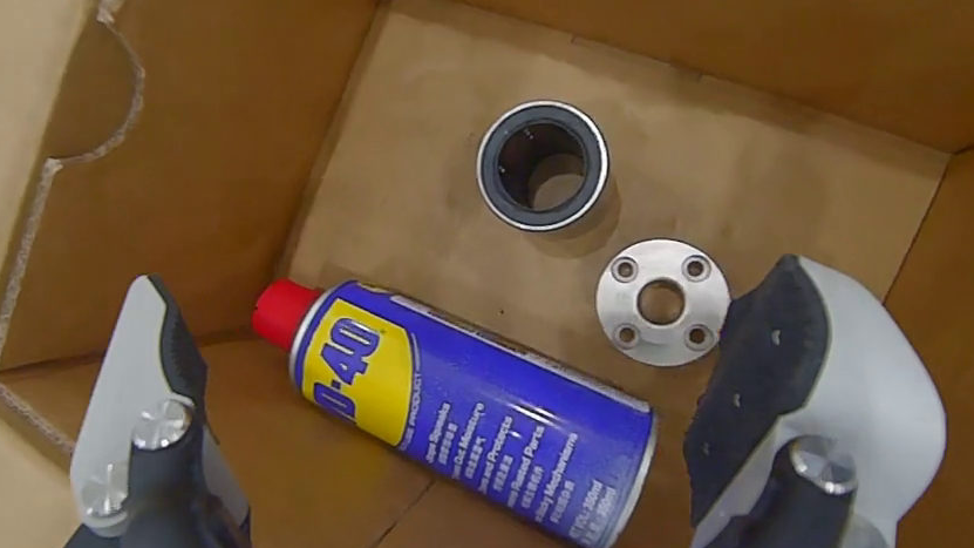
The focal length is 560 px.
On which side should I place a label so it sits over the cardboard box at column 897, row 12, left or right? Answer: right
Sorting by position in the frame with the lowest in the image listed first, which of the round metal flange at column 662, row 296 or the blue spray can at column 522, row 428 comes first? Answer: the blue spray can
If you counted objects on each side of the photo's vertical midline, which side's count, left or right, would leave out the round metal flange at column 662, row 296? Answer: left
